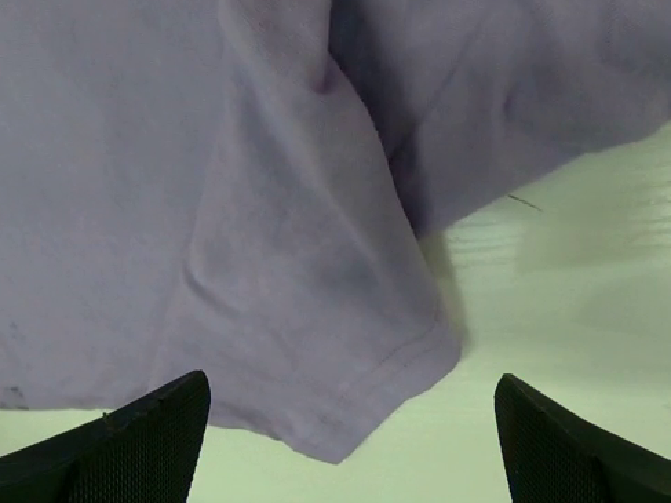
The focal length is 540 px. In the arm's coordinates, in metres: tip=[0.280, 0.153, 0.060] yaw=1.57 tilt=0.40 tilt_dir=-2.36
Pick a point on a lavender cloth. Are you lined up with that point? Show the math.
Lavender cloth: at (177, 179)
Going straight down, the gripper lands at: (390, 305)
Offset right in the picture ≈ -0.075 m
Offset up in the picture ≈ 0.036 m
Picture right, in the arm's axes = (cos(yaw), sin(yaw)) = (cos(1.57), sin(1.57)) = (0.001, 1.000)
Picture up, in the arm's axes = (-sin(yaw), cos(yaw)) = (-1.000, 0.001)
Move = offset right × picture right + offset up × picture up = -0.075 × (0.001, 1.000) + 0.036 × (-1.000, 0.001) = (-0.036, -0.075) m
Target = tip + move = (0.280, 0.153) + (-0.036, -0.075) = (0.244, 0.078) m
Length of the move = √((-0.036)² + (-0.075)²) = 0.083 m
Lined up (within 0.02 m)? 0.083 ≥ 0.02, so no
